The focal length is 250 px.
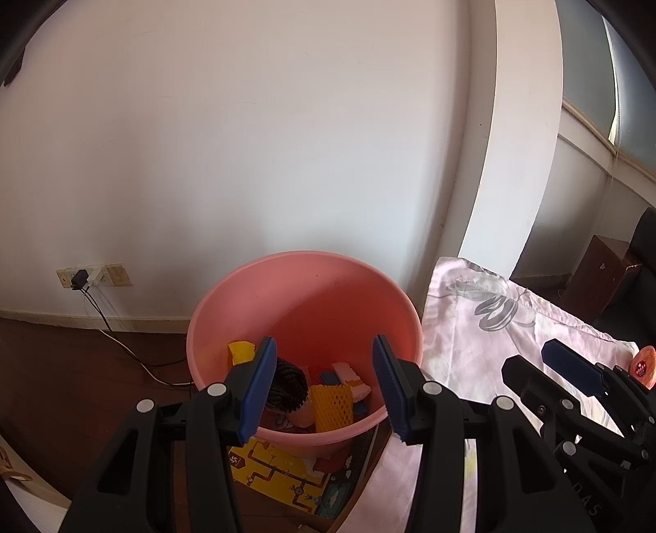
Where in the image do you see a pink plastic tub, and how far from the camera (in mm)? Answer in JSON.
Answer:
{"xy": [302, 287], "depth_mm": 333}

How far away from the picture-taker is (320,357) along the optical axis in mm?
391

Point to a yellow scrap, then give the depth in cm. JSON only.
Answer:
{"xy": [242, 351], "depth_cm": 28.6}

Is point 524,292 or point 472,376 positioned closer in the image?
point 472,376

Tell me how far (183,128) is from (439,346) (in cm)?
63.1

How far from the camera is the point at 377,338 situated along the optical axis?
0.115m

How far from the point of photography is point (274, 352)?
0.367 ft

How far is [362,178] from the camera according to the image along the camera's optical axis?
1.872 feet

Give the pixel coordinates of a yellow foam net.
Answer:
(331, 403)

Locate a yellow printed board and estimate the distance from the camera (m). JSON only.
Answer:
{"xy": [279, 475], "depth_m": 0.291}

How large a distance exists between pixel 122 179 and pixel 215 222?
0.306 m

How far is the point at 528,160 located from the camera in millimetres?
432

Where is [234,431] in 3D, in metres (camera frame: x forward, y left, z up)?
(0.063, 0.028, -0.046)

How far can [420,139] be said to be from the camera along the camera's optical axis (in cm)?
51.2

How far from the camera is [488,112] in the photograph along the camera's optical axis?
0.379 meters

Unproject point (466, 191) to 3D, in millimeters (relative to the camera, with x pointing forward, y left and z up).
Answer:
(535, -348, 216)

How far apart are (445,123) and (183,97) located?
61.4cm

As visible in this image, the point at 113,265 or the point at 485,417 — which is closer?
the point at 485,417

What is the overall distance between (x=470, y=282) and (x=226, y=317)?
33.2 cm

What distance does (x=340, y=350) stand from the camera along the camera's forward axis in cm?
37.2

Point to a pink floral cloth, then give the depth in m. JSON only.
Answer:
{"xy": [491, 328], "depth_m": 0.270}

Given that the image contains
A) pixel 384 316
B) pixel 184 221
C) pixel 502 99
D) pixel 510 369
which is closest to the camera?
pixel 510 369
